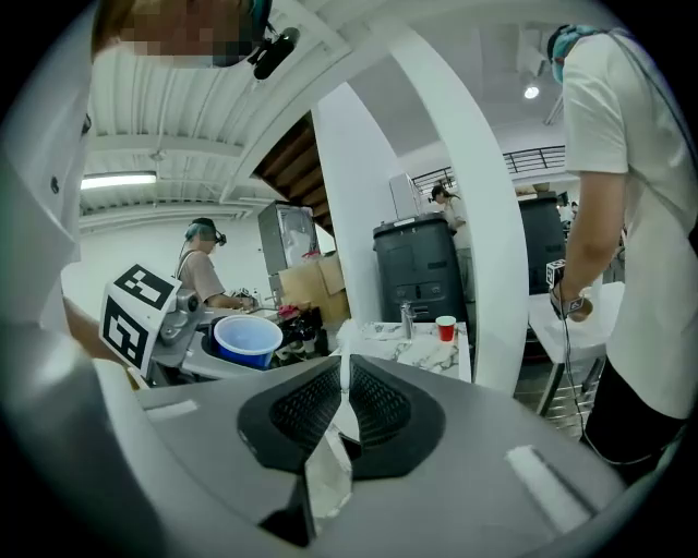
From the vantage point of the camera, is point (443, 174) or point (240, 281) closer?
point (240, 281)

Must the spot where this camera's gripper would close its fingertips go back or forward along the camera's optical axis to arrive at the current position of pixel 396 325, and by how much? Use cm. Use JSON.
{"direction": "forward", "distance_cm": 61.4}

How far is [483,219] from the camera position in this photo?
0.499 m

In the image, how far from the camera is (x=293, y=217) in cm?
189.7

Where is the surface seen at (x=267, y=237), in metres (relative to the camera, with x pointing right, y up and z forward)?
(-1.000, 0.495, 1.902)

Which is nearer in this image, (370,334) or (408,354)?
(408,354)

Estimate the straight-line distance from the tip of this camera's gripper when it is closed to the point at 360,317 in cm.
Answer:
114.3

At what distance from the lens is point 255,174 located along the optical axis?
6.708ft

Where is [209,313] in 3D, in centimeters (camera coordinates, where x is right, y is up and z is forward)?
(-18.0, -4.8, 17.5)

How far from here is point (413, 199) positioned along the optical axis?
6.435ft

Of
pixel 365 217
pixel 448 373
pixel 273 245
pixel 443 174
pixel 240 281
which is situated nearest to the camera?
pixel 448 373

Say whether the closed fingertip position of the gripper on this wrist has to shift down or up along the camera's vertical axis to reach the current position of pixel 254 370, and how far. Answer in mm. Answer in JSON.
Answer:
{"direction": "down", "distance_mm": 39}

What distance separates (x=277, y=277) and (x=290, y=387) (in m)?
2.037

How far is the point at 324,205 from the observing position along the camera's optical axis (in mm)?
2611

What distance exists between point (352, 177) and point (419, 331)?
53.27 inches

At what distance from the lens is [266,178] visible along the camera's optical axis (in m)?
2.150

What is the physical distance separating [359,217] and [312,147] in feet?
4.155

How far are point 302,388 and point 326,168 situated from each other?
4.667 feet

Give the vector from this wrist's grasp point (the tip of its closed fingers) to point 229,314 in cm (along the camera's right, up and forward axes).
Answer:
(-15.7, 0.1, 8.9)

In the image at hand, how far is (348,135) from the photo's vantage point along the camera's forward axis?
55.02 inches

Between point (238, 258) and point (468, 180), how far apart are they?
3.668 metres

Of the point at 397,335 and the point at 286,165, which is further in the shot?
the point at 286,165

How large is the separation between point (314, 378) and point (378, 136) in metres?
3.123

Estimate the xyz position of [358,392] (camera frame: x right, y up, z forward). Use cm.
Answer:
(0.7, -7.4, 9.2)

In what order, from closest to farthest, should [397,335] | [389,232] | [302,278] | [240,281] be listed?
[397,335] → [389,232] → [302,278] → [240,281]

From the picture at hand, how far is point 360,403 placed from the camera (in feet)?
0.290

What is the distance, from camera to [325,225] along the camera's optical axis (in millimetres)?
3041
